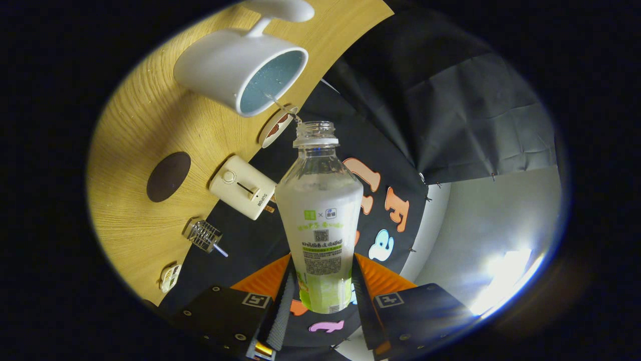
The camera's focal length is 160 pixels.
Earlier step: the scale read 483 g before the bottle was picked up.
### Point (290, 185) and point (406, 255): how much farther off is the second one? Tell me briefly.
Along the optical axis, point (406, 255) is offset behind point (290, 185) by 1054 mm.

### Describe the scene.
A gripper with orange and black fingers holds a clear plastic bottle with a printed label near a tilted-looking white cup with a blue interior. A light wooden surface with a dark round mat, a small cream appliance and a wire holder is on the left. Colorful letter shapes lie on a dark surface, with black sheeting and a bright light on the right.

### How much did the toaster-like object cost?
I can't tell its price from the photo.

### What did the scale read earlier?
483 g

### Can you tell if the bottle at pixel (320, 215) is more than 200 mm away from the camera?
no

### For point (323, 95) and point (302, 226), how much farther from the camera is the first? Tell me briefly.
The depth gap between point (302, 226) and the farther point (323, 95) is 804 mm.

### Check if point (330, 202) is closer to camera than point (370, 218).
yes

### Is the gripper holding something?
Yes, it is.

